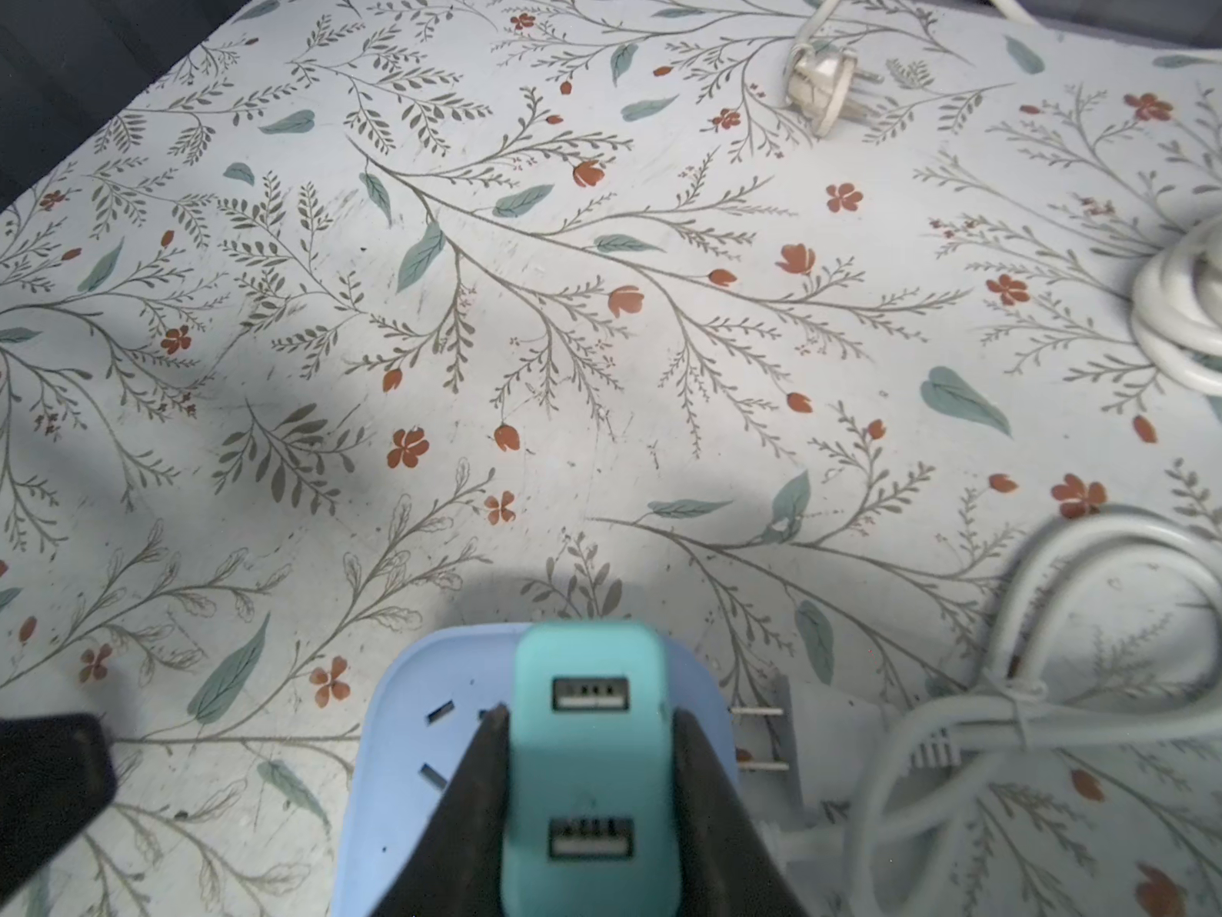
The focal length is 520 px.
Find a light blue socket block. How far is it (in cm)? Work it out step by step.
Pixel: (591, 761)
Opposite edges: (511, 769), (671, 769)
Size in the image = 671 - 511 = 160 px
Real size ≈ 2.4 cm
Distance = focal length * real size / size in the image = 520 * 2.4 / 160 = 7.8 cm
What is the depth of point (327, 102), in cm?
29.2
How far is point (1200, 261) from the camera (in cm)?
17.8
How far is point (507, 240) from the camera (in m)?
0.239
